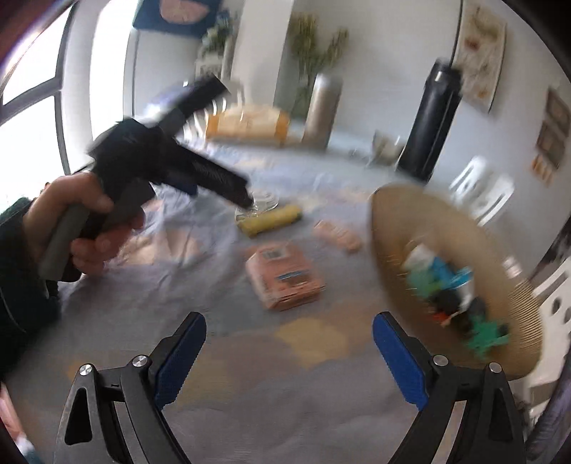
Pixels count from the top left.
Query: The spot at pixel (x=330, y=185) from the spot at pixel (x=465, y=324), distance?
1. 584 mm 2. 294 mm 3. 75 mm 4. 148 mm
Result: 2
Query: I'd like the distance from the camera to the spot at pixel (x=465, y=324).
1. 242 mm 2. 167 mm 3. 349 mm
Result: 2
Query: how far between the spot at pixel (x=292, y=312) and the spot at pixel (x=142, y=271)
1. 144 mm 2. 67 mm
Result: 1
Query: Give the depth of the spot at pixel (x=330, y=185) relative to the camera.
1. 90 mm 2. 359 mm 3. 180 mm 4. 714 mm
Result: 2
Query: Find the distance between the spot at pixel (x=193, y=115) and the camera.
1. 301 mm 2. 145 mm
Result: 2
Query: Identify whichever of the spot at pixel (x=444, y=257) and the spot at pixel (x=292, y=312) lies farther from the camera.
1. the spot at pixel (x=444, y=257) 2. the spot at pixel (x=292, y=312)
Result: 1
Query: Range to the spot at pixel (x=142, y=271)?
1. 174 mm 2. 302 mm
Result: 1
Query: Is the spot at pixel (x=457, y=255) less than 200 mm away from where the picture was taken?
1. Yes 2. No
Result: 2
